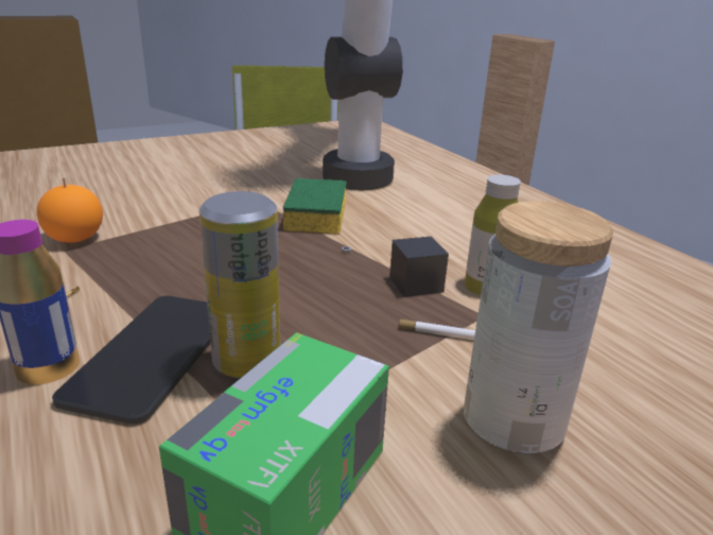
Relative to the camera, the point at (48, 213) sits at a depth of 0.61 m.
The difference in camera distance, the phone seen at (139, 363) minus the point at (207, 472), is 0.17 m.
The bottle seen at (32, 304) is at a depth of 0.40 m.
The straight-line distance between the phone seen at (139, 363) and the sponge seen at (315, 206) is 0.30 m.
